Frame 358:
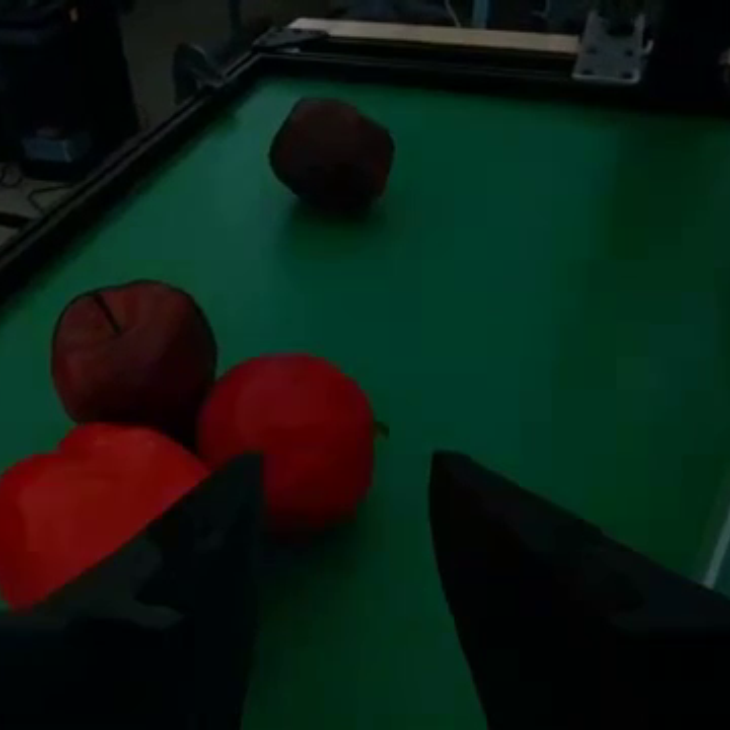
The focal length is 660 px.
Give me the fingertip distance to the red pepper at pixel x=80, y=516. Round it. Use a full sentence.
The separation between the fingertips and the red pepper at pixel x=80, y=516 measures 12 centimeters.

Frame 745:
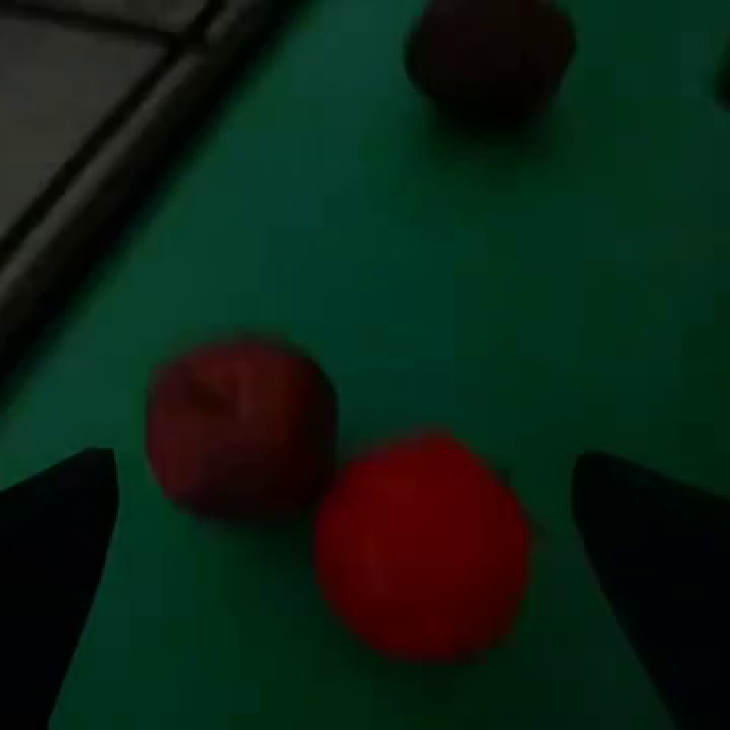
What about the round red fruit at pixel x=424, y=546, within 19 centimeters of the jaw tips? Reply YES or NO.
YES.

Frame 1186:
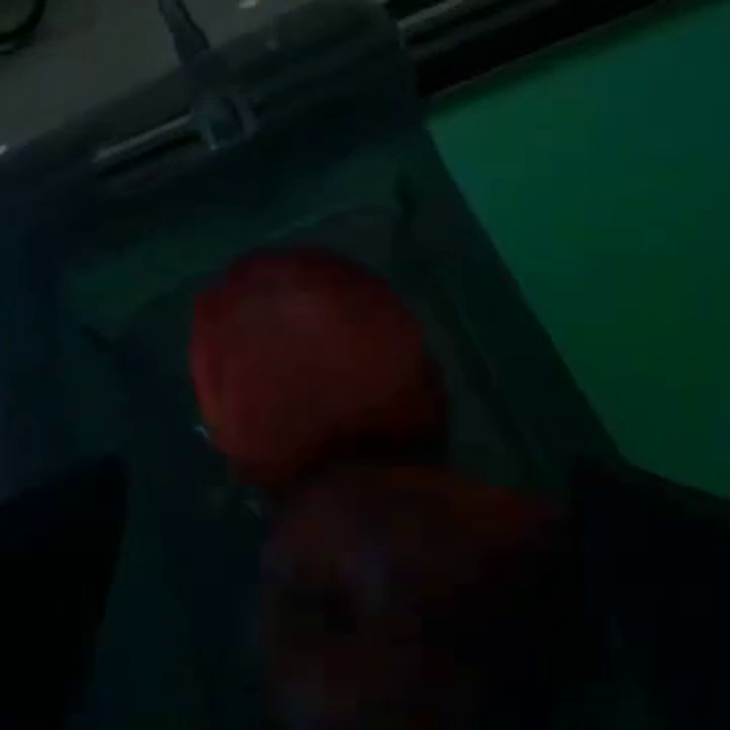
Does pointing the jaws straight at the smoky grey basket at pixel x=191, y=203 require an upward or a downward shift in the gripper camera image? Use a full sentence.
In image space, the end effector points at the smoky grey basket at pixel x=191, y=203 after moving up.

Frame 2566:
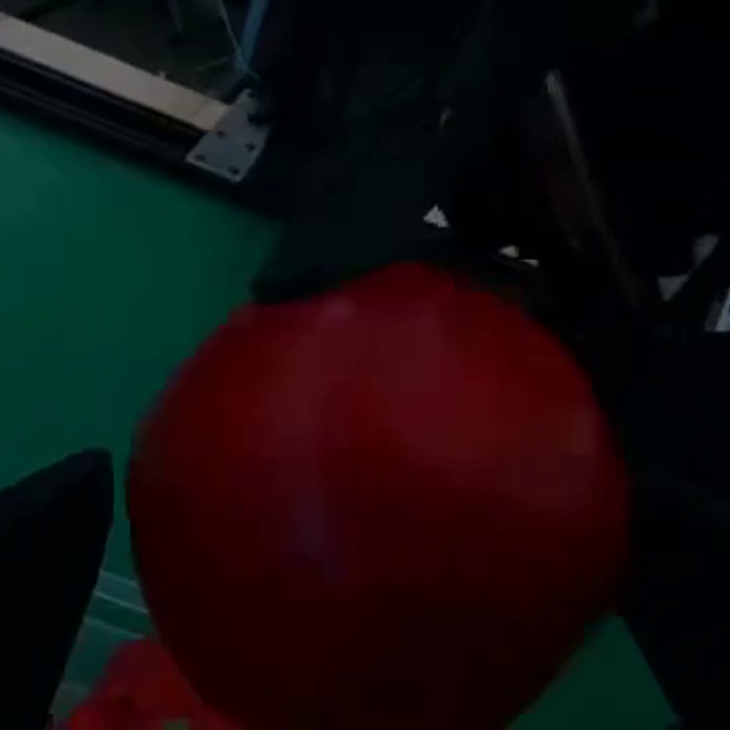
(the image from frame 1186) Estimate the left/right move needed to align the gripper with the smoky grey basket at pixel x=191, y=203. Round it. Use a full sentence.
Taken left-right from the claw, the smoky grey basket at pixel x=191, y=203 is located 5 centimeters left.

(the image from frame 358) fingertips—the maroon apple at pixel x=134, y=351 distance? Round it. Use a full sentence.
The straight-line distance between the gripper tips and the maroon apple at pixel x=134, y=351 is 16 centimeters.

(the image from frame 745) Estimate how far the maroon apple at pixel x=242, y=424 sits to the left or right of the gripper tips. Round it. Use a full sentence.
The horizontal offset in the image from the tool tip to the maroon apple at pixel x=242, y=424 is 3 centimeters left.

